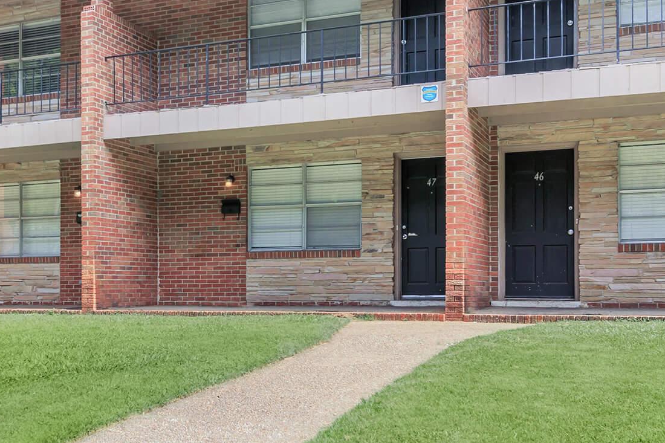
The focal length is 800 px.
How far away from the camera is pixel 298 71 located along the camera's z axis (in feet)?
40.9

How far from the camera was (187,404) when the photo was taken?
5.24 m

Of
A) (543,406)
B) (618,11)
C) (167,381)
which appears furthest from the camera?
(618,11)

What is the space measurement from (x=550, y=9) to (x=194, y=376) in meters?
8.17

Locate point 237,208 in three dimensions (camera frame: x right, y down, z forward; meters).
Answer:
(-1.54, -0.20, 12.67)

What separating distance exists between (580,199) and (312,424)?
7.61 meters

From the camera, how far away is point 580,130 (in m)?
11.5

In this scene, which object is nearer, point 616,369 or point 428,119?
point 616,369

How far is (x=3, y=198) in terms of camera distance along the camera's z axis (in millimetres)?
14006

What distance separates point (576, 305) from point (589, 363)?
17.3ft

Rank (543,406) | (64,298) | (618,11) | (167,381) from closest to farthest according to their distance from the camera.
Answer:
(543,406) → (167,381) → (618,11) → (64,298)

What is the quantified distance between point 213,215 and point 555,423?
29.6 feet

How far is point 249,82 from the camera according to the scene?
1268 centimetres

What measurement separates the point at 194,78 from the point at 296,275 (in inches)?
144

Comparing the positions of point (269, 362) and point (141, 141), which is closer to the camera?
point (269, 362)

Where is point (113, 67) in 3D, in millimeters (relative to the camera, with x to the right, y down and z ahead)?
(-3353, -2361, 11903)

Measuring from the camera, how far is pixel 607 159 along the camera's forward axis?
37.4ft

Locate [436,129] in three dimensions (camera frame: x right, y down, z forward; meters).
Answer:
(1.44, -1.30, 11.64)

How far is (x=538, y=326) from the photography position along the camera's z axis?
8.56 metres

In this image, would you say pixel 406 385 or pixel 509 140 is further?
pixel 509 140

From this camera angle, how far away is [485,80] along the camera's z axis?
1012 centimetres

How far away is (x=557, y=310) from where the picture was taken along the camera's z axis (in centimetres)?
1063

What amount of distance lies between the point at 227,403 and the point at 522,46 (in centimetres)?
809
